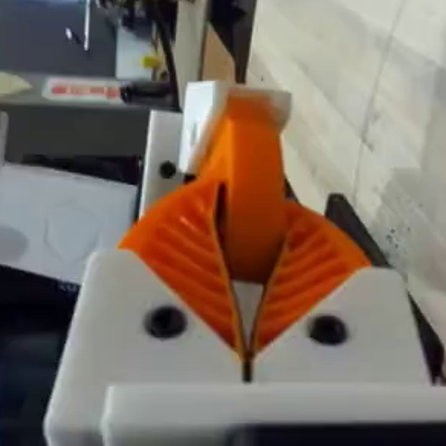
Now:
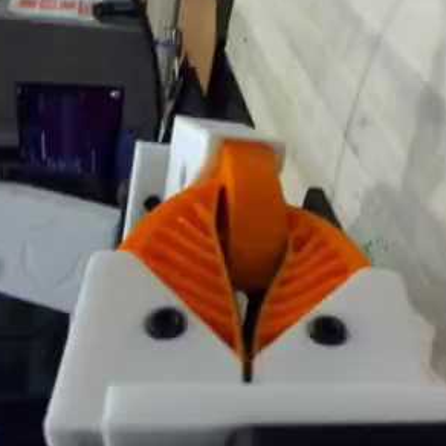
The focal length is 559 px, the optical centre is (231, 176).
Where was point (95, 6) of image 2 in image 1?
[122, 90]
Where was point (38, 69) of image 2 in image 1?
[70, 151]
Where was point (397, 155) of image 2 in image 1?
[413, 137]
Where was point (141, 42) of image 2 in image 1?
hidden
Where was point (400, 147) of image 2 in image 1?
[415, 129]
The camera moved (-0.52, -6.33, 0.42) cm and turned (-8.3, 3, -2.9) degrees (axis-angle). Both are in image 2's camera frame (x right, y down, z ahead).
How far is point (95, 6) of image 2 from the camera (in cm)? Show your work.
Same point in image 1: (122, 90)
Lens distortion: small
With the camera's turn undone = (122, 90) rotated by (8.3, -3, 2.9) degrees = (94, -3)
Disparity in y = -3 - 6 = -9 px, too small to triangulate
Estimated depth ≈ 323.4 cm
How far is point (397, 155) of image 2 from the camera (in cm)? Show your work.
Same point in image 1: (413, 137)
Lens distortion: small
With the camera's turn undone = (413, 137) rotated by (8.3, -3, 2.9) degrees = (388, 64)
Disparity in y = 64 - 155 = -91 px
Pixels from centre = 64 - 176 = -112 px
Depth = (focal length * move down - pixels from centre * move ahead) / disparity = (559 * (-6.33) - (-112) * 0.42) / (-91) = (-3538.47 - (-47.04)) / (-91) = -3491.43 / (-91) = 38.4 cm
